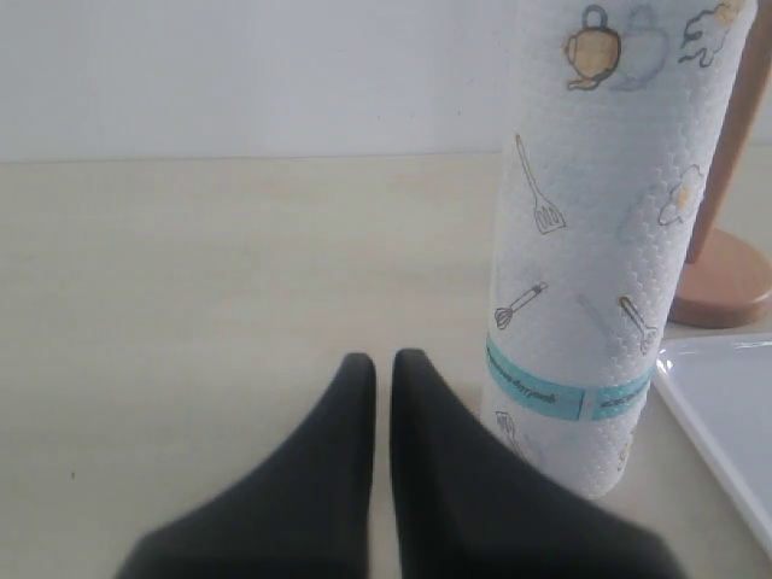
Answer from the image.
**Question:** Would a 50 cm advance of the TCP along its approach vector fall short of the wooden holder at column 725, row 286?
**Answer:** no

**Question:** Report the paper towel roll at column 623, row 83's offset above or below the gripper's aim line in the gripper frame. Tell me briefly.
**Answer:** 5.8 cm up in the wrist view.

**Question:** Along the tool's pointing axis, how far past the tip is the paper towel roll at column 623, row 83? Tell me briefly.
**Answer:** Looks like 9.9 cm.

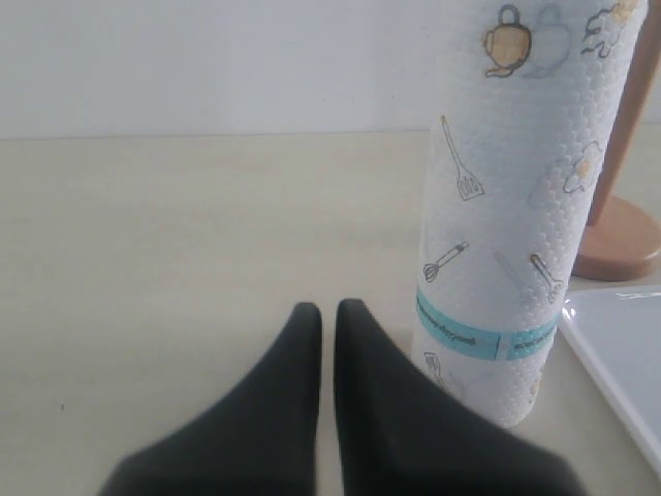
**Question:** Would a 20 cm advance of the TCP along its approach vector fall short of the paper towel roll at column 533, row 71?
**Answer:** no

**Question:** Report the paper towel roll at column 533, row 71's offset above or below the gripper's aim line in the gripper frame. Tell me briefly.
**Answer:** 5.8 cm up in the wrist view.

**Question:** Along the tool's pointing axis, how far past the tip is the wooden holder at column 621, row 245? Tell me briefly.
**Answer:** Looks like 29.0 cm.

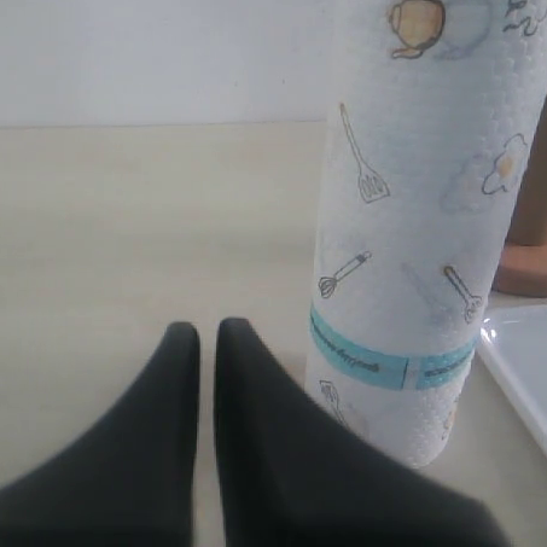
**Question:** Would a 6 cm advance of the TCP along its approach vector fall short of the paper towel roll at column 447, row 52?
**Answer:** yes

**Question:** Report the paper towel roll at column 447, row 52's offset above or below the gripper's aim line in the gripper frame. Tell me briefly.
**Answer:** 5.8 cm up in the wrist view.

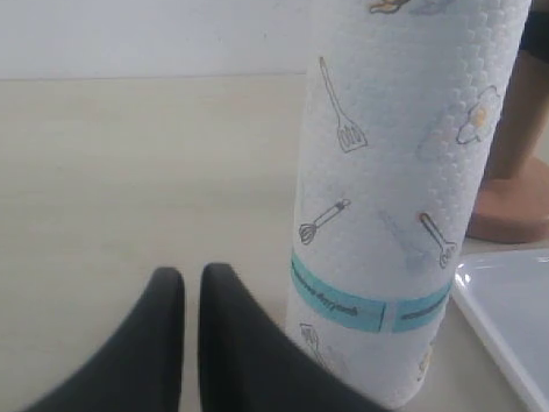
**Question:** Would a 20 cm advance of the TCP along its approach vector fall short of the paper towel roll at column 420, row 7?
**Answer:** no

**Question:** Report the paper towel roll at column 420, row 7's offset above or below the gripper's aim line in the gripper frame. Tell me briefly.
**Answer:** 5.8 cm up in the wrist view.

